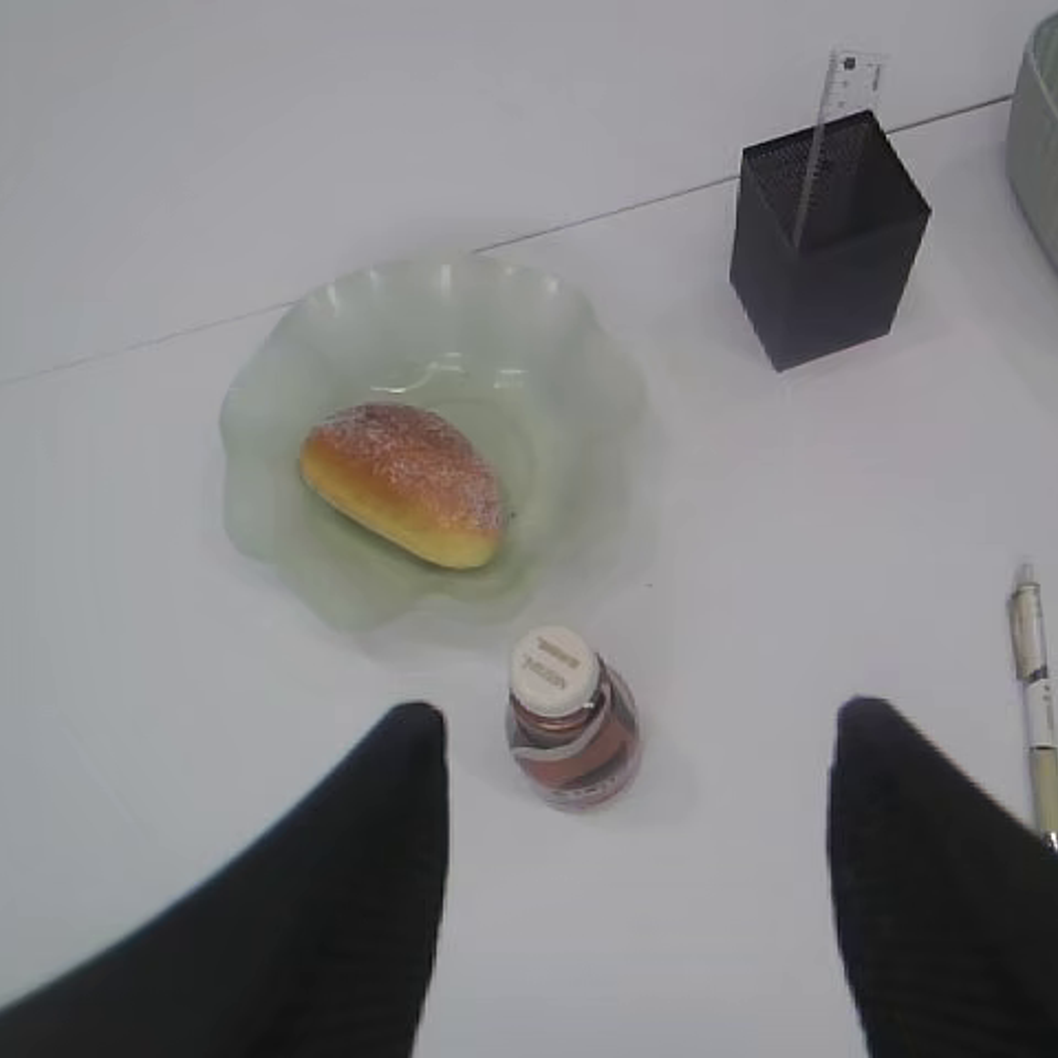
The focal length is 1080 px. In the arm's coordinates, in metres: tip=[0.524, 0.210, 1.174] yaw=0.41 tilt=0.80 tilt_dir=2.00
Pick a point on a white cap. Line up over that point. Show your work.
White cap: pixel (556, 666)
Going straight down, the gripper lands at: (649, 946)
Error right in the image: about -0.031 m
Error up in the image: about 0.083 m
Image right, in the arm's axes = (cos(yaw), sin(yaw)) = (cos(0.41), sin(0.41)) = (0.917, 0.399)
Image up, in the arm's axes = (-sin(yaw), cos(yaw)) = (-0.399, 0.917)
Move = error right * image right + error up * image up = -0.031 * (0.917, 0.399) + 0.083 * (-0.399, 0.917) = (-0.062, 0.064) m
New position = tip + move = (0.524, 0.210) + (-0.062, 0.064) = (0.462, 0.274) m
Distance to move = sqrt((-0.062)^2 + 0.064^2) = 0.089 m
Lined up already (within 0.02 m)? 0.089 >= 0.02, so no
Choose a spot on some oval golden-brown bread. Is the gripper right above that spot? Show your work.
Oval golden-brown bread: pixel (400, 479)
Going straight down, the gripper lands at: (649, 946)
Error right in the image: about -0.120 m
Error up in the image: about 0.207 m
Image right, in the arm's axes = (cos(yaw), sin(yaw)) = (cos(0.41), sin(0.41)) = (0.917, 0.399)
Image up, in the arm's axes = (-sin(yaw), cos(yaw)) = (-0.399, 0.917)
Move = error right * image right + error up * image up = -0.120 * (0.917, 0.399) + 0.207 * (-0.399, 0.917) = (-0.193, 0.142) m
New position = tip + move = (0.524, 0.210) + (-0.193, 0.142) = (0.331, 0.352) m
Distance to move = sqrt((-0.193)^2 + 0.142^2) = 0.240 m
Lined up (within 0.02 m)? 0.240 >= 0.02, so no
